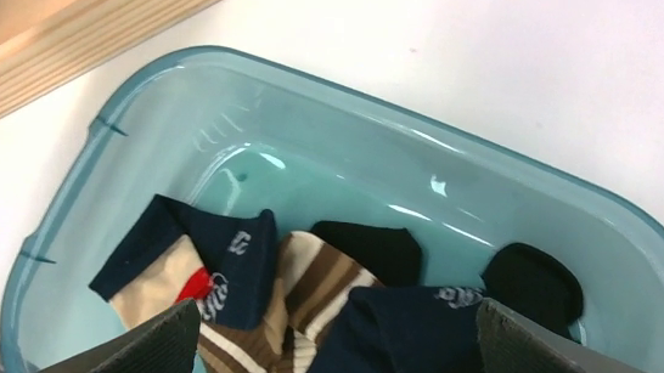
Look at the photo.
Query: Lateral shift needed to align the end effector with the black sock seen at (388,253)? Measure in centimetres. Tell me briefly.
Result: 3.2 cm right, roughly.
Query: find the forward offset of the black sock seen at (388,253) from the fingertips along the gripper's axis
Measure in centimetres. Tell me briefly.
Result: 10.9 cm forward.
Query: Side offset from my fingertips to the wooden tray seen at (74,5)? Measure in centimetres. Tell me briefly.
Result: Around 21.5 cm left.
